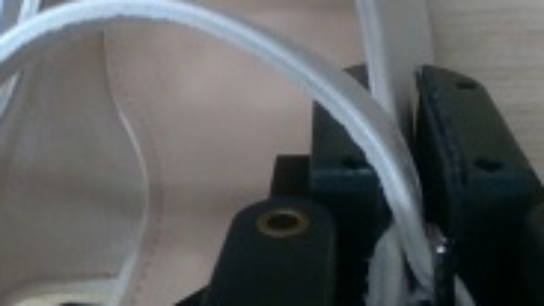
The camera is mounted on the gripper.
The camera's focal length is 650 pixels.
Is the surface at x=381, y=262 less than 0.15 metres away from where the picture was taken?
yes
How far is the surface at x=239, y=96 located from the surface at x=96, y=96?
0.033 metres
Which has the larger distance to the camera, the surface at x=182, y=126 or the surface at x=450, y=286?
the surface at x=182, y=126
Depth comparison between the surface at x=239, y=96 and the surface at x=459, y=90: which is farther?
the surface at x=239, y=96
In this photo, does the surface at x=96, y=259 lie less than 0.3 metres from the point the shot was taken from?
yes
